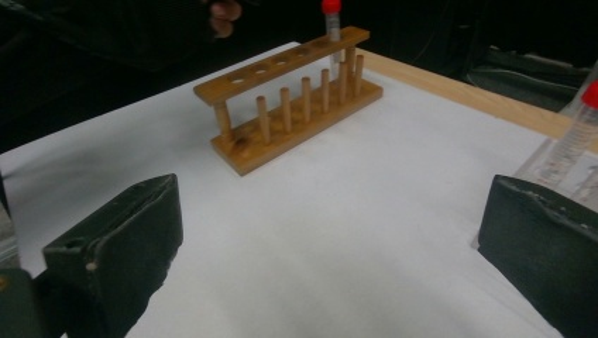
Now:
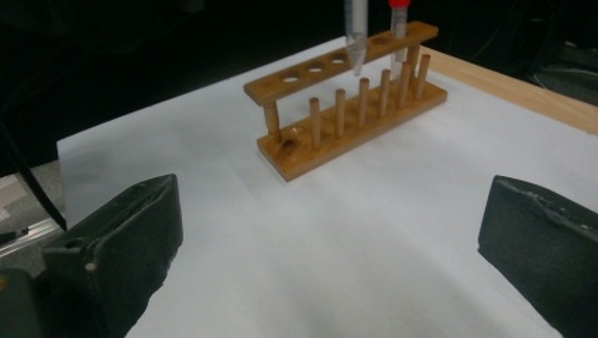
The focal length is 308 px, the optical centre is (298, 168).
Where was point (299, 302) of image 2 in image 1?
[257, 279]
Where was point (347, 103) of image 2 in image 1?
[292, 101]
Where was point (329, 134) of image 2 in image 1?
[278, 130]
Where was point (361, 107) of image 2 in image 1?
[305, 104]
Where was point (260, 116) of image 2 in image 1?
[211, 117]
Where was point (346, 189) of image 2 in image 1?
[296, 178]
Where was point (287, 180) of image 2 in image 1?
[241, 175]
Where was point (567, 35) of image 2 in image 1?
[491, 40]
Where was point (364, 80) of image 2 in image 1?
[305, 79]
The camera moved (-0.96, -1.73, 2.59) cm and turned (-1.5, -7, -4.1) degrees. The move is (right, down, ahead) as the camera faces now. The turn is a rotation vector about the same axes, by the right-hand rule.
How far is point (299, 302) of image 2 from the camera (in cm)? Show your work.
Match in image 1: (257, 279)
Lens distortion: small
Corrected for the turn = (257, 279) rotated by (1.5, 7, 4.1) degrees = (288, 267)
Parallax in y = 267 - 302 = -35 px
Pixels from centre = 267 - 168 = 99 px
Depth = (focal length × move down - pixels from centre × move ahead) / parallax = (308 × (-1.73) - 99 × 2.59) / (-35) = (-532.84 - 256.41) / (-35) = -789.25 / (-35) = 22.6 cm
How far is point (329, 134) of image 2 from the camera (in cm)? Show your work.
Match in image 1: (278, 130)
Lens distortion: small
Corrected for the turn = (278, 130) rotated by (1.5, 7, 4.1) degrees = (319, 122)
Parallax in y = 122 - 134 = -12 px
Pixels from centre = 122 - 168 = -46 px
Depth = (focal length × move down - pixels from centre × move ahead) / parallax = (308 × (-1.73) - (-46) × 2.59) / (-12) = (-532.84 - (-119.14)) / (-12) = -413.7 / (-12) = 34.5 cm
